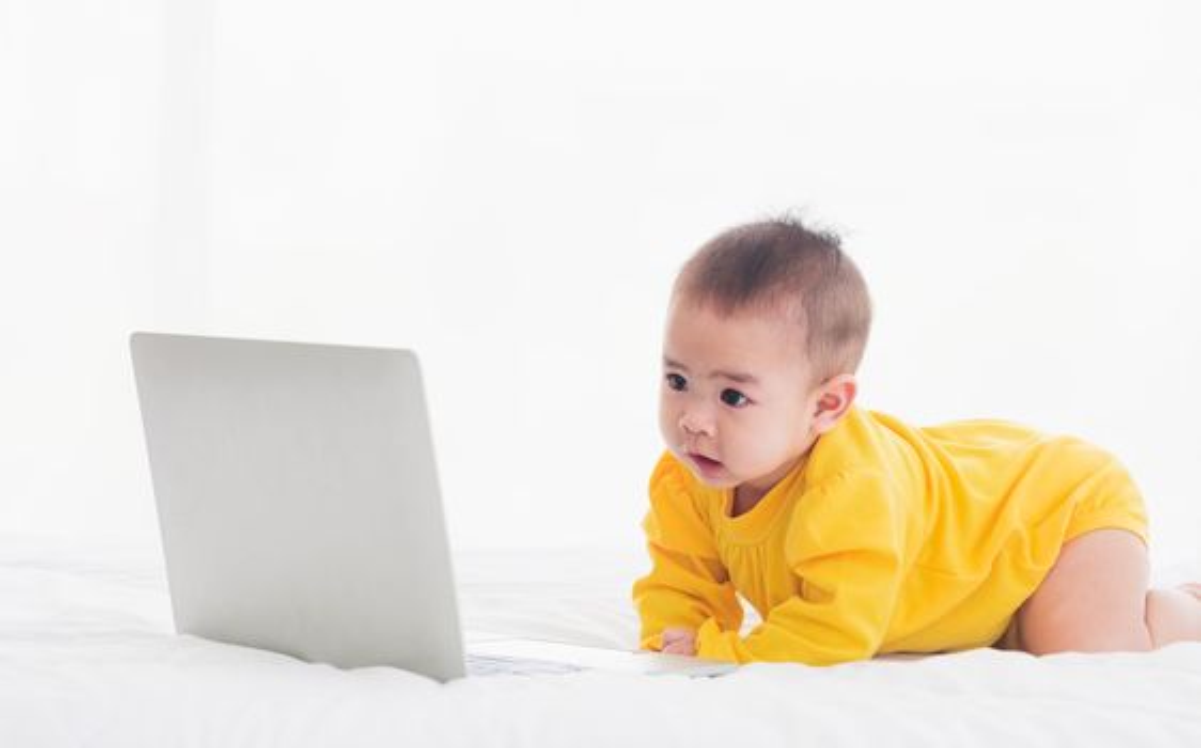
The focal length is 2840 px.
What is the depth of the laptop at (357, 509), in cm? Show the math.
Edges: (174, 629), (732, 667)
Real size ≈ 34.1 cm
Size in the image = sqrt((732 - 174)^2 + (667 - 629)^2) = 559 px
Depth = focal length * real size / size in the image = 2840 * 34.1 / 559 = 173.2 cm
